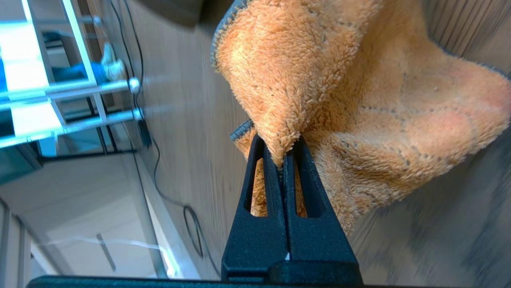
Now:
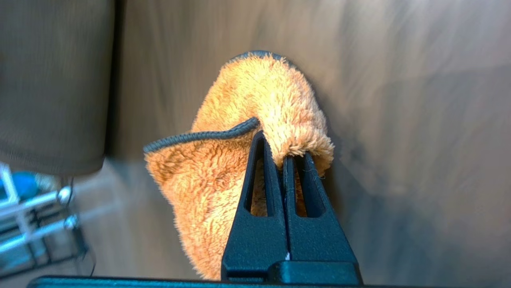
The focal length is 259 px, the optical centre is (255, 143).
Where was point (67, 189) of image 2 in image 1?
[136, 80]
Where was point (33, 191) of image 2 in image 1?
[103, 80]
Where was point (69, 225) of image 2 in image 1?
[137, 115]
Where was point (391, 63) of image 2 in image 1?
out of view
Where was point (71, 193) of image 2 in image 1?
[140, 84]
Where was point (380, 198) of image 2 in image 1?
out of view
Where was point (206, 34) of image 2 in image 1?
out of view
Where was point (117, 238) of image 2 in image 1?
[196, 121]
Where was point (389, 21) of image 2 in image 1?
out of view
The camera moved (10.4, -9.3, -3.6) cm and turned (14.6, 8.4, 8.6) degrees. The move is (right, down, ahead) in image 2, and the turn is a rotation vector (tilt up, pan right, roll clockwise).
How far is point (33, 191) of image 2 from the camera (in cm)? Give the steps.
Match in image 1: (103, 80)
Lens distortion: small
Without the rotation = (103, 80) rotated by (-14.6, -8.4, -8.6) degrees = (47, 172)
Parallax in y = 172 - 191 = -19 px
Pixels from centre = 172 - 143 = 29 px
Depth = (focal length × move down - pixels from centre × move ahead) / parallax = (259 × (-9.3) - 29 × (-3.6)) / (-19) = (-2408.7 - (-104.4)) / (-19) = -2304.3 / (-19) = 121.3 cm
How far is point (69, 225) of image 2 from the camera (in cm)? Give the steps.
Match in image 1: (137, 115)
Lens distortion: small
Without the rotation = (137, 115) rotated by (-14.6, -8.4, -8.6) degrees = (87, 205)
Parallax in y = 205 - 225 = -20 px
Pixels from centre = 205 - 143 = 62 px
Depth = (focal length × move down - pixels from centre × move ahead) / parallax = (259 × (-9.3) - 62 × (-3.6)) / (-20) = (-2408.7 - (-223.2)) / (-20) = -2185.5 / (-20) = 109.3 cm
